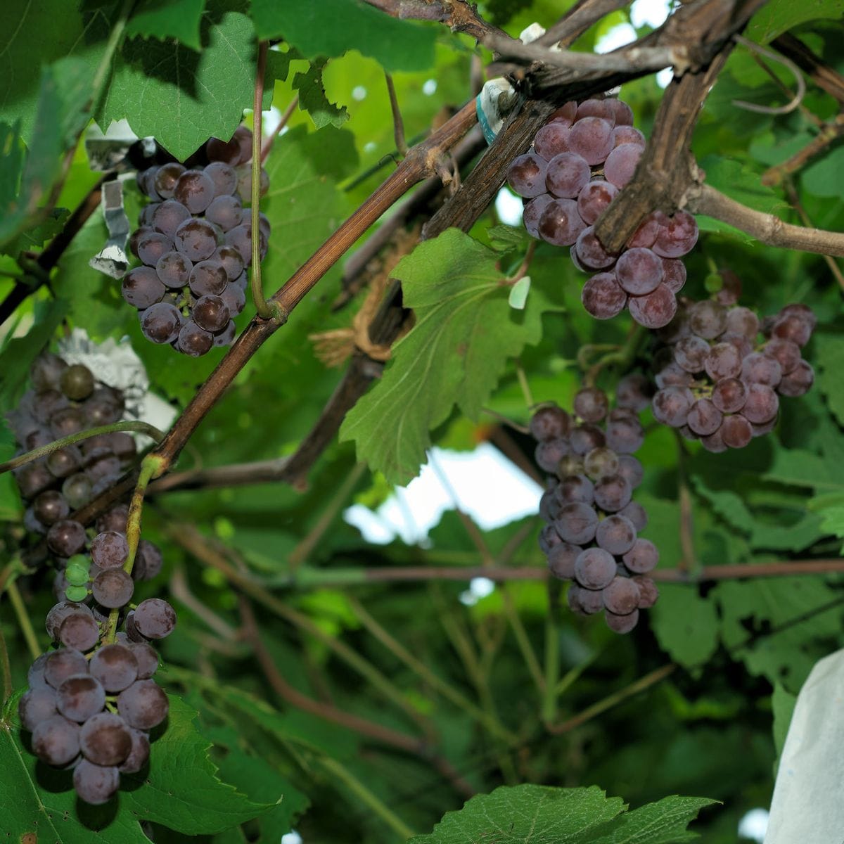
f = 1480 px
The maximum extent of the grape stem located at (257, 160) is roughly one hundred nine millimetres.
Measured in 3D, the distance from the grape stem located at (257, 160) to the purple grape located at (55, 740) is two hundred thirty-six millimetres.
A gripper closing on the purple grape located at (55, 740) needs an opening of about seventeen millimetres.
